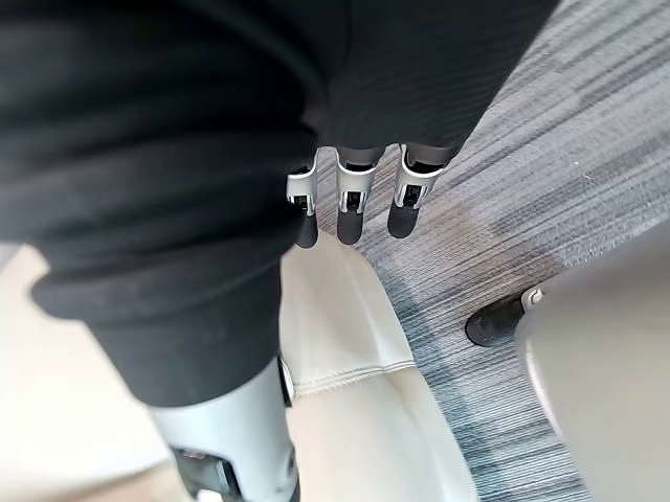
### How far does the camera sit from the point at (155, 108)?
~44 mm

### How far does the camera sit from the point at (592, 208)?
~487 mm

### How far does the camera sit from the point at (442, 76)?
~68 mm

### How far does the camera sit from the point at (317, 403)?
~304 mm

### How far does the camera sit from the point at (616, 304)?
~142 mm

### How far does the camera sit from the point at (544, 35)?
~540 mm

